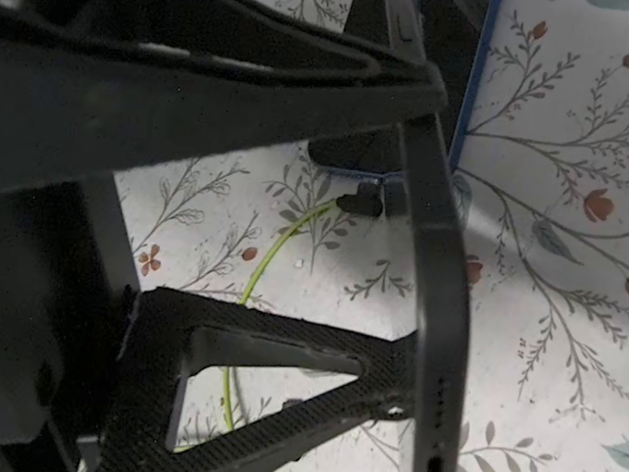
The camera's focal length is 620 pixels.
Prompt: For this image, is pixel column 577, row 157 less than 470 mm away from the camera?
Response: Yes

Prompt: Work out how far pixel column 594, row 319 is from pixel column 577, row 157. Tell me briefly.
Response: Approximately 57 mm.

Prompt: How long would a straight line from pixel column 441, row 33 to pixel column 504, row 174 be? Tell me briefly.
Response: Around 65 mm.

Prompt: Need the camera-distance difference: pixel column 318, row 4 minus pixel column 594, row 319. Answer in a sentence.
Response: That's about 117 mm.

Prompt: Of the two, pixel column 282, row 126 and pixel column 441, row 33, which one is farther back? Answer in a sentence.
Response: Pixel column 441, row 33 is more distant.

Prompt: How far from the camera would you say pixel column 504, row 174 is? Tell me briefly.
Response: Depth: 227 mm.

